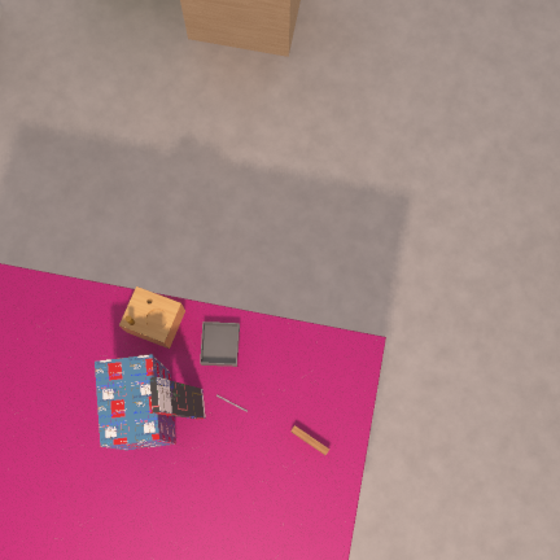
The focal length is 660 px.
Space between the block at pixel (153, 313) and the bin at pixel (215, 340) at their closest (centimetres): 4.0
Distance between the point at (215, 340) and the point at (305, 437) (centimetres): 23.4
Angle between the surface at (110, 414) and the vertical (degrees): 90
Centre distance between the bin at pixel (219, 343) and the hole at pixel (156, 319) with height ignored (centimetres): 11.1
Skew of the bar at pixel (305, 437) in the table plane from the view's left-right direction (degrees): 34
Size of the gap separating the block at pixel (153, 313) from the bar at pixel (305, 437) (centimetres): 26.0
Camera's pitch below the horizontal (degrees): 73
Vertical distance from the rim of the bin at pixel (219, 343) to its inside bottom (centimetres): 2.0
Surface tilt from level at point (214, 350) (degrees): 0
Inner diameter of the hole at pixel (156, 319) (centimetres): 3.7
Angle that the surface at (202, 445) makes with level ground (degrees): 0
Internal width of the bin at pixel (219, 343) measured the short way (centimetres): 6.1
